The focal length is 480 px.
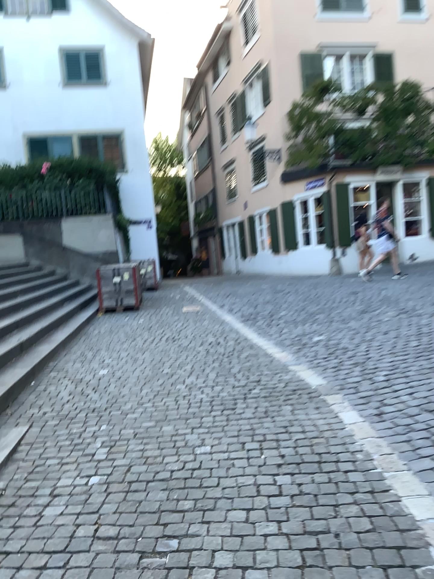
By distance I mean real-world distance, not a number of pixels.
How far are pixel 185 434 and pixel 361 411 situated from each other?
49.4 inches

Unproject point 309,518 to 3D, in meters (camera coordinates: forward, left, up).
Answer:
(2.22, -0.43, -1.08)

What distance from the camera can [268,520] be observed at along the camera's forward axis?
7.29 ft

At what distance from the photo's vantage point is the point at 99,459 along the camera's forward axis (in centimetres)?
295

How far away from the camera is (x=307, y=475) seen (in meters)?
2.60

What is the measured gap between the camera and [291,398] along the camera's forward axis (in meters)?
3.82

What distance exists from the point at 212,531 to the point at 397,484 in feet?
3.22

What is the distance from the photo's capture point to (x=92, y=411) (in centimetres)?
380

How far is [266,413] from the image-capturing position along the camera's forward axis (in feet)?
11.6

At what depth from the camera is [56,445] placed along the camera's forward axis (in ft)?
10.5

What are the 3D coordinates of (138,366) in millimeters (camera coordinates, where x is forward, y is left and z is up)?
(4973, 804, -857)

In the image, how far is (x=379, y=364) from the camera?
14.4ft

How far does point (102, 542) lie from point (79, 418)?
161 cm

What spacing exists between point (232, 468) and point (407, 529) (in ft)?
3.20

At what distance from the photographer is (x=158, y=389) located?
14.0 ft

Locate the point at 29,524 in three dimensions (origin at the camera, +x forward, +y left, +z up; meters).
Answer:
(2.32, 0.90, -1.16)
